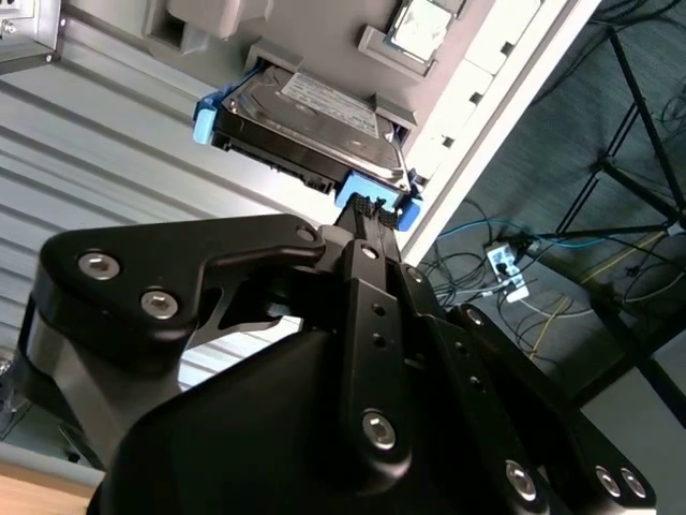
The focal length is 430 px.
Query: If you stretched a string from pixel x=621, y=121 straight to pixel x=628, y=99, how long would it be (inches)? Round it.
Result: 2 in
Query: How far is pixel x=571, y=269 from me, looking through this camera (inches)? Round it.
Result: 53 in
Query: Which of pixel x=161, y=230 and pixel x=628, y=99 is at the front, depth-wise?
Result: Pixel x=161, y=230
Query: How far off is pixel x=621, y=121 from whoever took this picture (inches)? Round it.
Result: 45 in
Query: What depth does the camera see pixel x=134, y=153 at (inches)? Round it.
Result: 14 in
